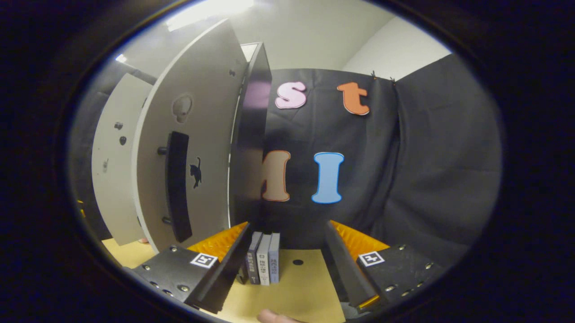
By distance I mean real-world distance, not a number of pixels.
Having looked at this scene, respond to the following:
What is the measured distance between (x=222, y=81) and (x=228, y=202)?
334 millimetres

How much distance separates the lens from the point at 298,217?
80.9 centimetres

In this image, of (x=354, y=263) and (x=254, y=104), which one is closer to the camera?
(x=354, y=263)

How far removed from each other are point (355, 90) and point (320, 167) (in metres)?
0.59

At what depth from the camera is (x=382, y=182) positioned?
0.73 m

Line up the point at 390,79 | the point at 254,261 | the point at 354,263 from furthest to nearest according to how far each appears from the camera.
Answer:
1. the point at 390,79
2. the point at 254,261
3. the point at 354,263

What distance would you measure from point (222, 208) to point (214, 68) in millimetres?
363

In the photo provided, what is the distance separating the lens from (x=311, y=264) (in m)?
0.63

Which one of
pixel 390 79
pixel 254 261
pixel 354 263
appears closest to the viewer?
pixel 354 263

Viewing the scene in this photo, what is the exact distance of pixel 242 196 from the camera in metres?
0.41

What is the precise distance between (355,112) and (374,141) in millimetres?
222

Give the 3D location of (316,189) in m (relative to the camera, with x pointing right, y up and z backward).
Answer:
(0.159, -0.159, -0.786)

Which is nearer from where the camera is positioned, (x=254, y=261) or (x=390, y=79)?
(x=254, y=261)

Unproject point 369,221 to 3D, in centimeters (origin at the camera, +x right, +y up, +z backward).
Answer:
(53.1, -42.2, -76.6)

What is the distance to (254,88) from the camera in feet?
1.28

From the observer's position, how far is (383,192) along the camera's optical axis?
0.73 metres

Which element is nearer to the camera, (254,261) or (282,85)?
(254,261)

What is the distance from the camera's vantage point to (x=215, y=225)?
271 mm

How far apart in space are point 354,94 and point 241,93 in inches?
27.91

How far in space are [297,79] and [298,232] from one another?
1.12 m

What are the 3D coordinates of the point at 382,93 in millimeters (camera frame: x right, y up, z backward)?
(603, 522, -666)

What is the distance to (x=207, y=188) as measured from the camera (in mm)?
252

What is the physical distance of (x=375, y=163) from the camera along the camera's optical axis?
70.7cm
